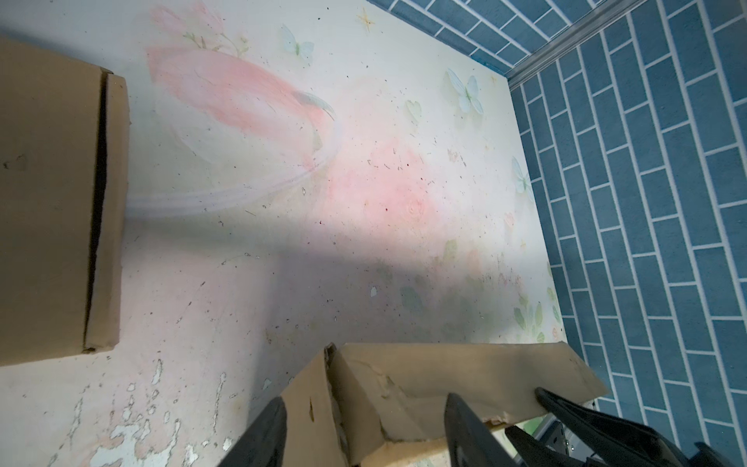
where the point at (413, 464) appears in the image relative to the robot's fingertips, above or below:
Below.
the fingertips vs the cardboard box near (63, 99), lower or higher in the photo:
Lower.
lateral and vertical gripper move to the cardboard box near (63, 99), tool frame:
Left 17.2 cm, up 9.5 cm.
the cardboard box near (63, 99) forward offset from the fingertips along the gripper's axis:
11.6 cm.
